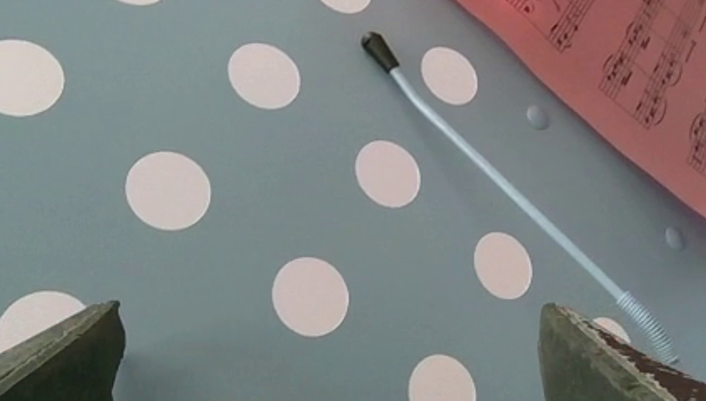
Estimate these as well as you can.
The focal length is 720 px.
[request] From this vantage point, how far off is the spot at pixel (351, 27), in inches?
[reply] 8.7 in
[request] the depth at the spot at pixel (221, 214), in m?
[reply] 0.183 m
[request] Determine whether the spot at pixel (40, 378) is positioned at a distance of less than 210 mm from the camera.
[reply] Yes
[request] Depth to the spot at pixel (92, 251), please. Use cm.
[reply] 16.6 cm
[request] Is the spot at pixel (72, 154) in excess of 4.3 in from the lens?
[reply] Yes
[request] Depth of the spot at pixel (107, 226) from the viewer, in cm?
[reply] 16.9 cm
